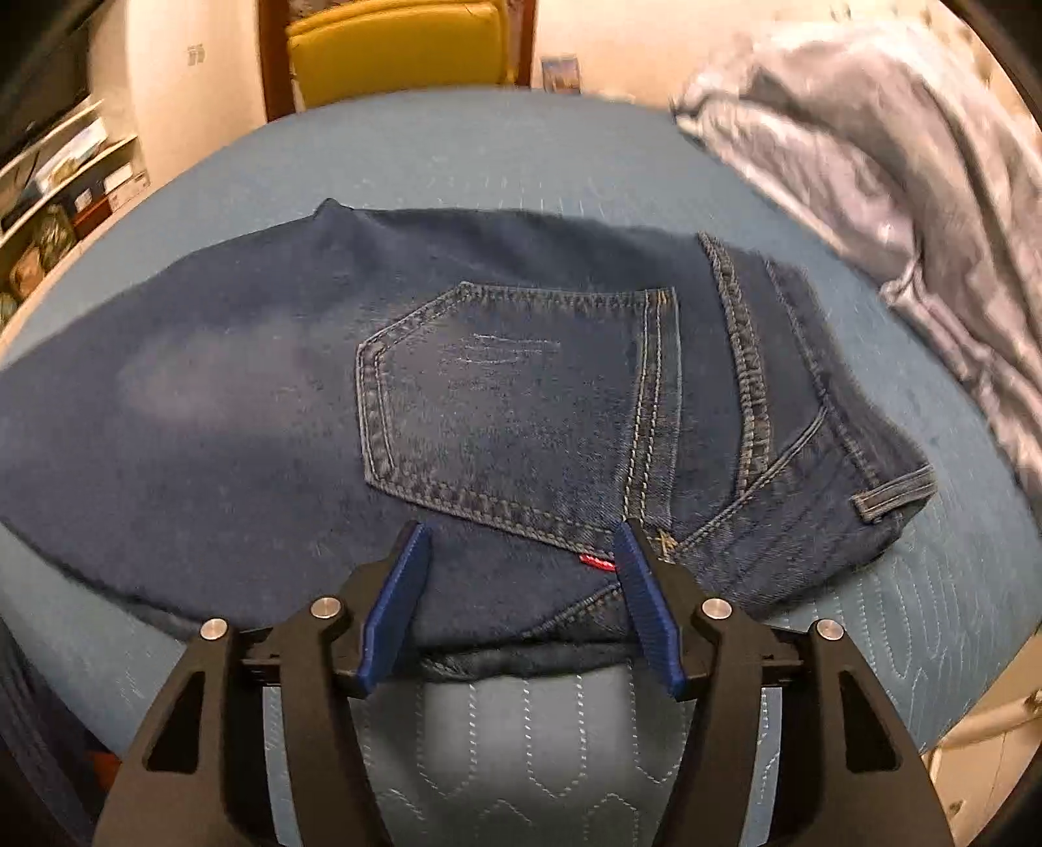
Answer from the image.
Seen from the wrist camera, is moving the jeans at x=236, y=433 toward the back pocket a move to the right or to the left? right
Fingers open to 8 cm. Is the back pocket too wide for them? yes
Keeping the bed cover at x=566, y=760 where it is, which way must the jeans at x=236, y=433 be moved to reach it, right or left? right
hey, quick one: if someone slid the back pocket over to the bed cover at x=566, y=760, would it be getting closer to the camera or farther from it? closer
If the bed cover at x=566, y=760 stays put, does the jeans at x=236, y=433 need a nudge closer to the camera or farther from the camera to meet it? closer
To place the jeans at x=236, y=433 at the bed cover at x=566, y=760, would a person move it down or up in the picture? down
Does the back pocket need to move down or up in the image so that it reaches the bed cover at x=566, y=760? down
